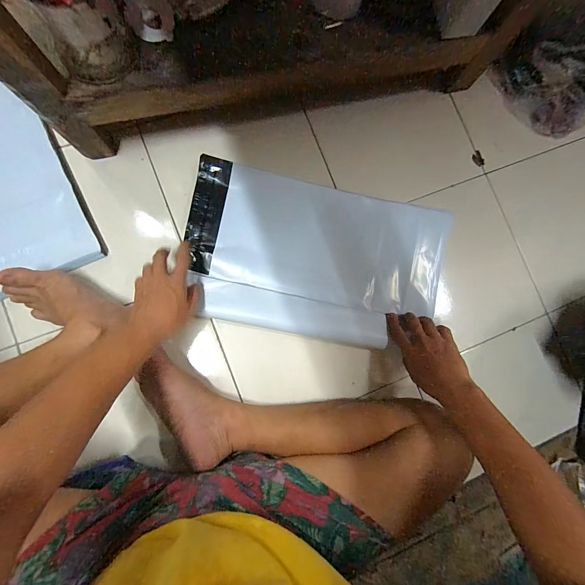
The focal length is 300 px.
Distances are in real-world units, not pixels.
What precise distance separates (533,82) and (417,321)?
55.8 cm

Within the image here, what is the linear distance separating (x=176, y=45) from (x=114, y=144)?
7.75 inches

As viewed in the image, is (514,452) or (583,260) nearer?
(514,452)

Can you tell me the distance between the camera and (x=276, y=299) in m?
0.516

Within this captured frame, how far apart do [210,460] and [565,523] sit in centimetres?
41.6

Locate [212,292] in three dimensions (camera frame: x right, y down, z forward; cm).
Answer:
(-13.4, 0.0, 50.1)

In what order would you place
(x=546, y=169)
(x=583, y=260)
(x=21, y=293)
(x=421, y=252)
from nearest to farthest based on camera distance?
(x=21, y=293)
(x=421, y=252)
(x=583, y=260)
(x=546, y=169)

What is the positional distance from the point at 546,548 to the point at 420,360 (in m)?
0.242

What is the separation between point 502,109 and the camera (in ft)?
2.126

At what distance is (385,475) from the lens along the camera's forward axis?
0.418 meters

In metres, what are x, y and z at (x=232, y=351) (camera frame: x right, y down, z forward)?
(-0.103, 0.102, 0.517)

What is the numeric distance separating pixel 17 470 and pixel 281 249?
420mm

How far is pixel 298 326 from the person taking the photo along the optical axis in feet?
1.700

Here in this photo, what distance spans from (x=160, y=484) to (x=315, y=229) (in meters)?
0.449

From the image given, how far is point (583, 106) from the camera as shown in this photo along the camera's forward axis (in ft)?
1.998

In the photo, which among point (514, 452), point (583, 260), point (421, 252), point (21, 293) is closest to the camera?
point (514, 452)

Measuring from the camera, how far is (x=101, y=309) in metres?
0.444

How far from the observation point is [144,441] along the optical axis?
1.614 feet

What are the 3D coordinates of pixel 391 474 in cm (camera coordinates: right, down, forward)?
(13.7, 25.3, 41.5)

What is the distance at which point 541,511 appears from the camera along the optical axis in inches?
12.73

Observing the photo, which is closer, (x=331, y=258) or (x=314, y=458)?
(x=314, y=458)

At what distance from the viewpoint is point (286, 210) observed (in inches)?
21.00
